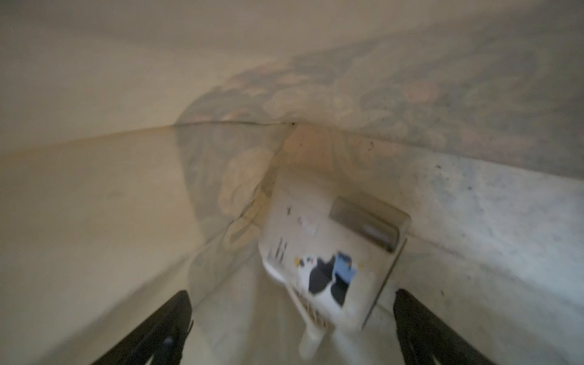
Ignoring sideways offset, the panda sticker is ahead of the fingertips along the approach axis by 0.011 m.
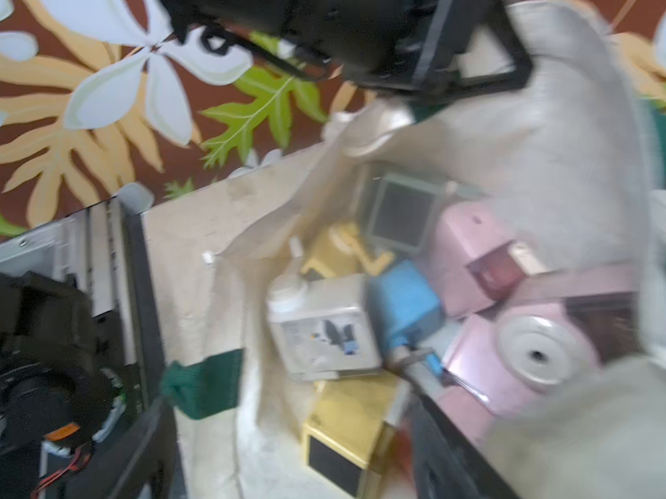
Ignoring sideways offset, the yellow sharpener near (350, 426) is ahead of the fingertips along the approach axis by 0.100 m.
